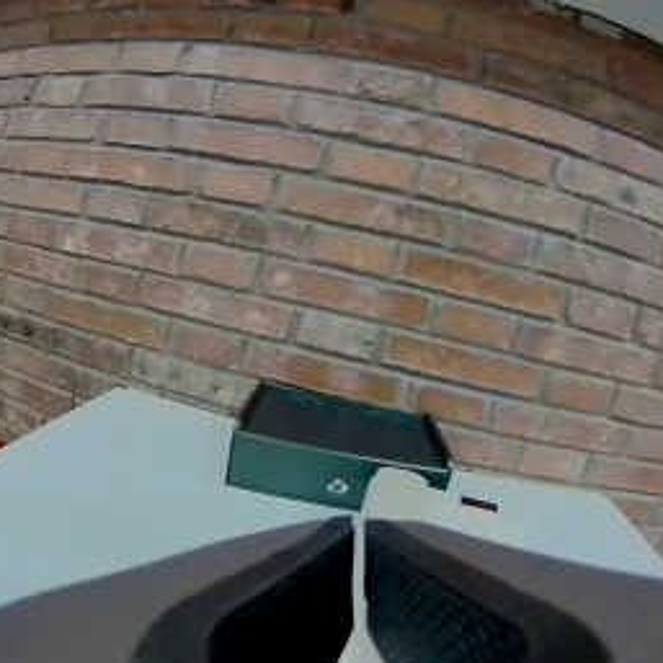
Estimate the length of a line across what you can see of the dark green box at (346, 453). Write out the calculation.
Physical span ≈ 23.4 cm
Endpoints: (236, 431), (446, 473)
Span in pixels = sqrt((446 - 236)^2 + (473 - 431)^2) = 214 px
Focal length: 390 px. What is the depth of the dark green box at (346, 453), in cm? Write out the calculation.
Distance from the camera = focal length * physical span / span in pixels = 390 * 23.4 / 214 = 42.6 cm
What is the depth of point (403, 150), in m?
0.495
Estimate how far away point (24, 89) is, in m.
0.504
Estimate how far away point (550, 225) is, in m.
0.495
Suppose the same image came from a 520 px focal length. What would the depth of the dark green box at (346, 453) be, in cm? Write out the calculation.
Distance from the camera = focal length * physical span / span in pixels = 520 * 23.4 / 214 = 56.9 cm
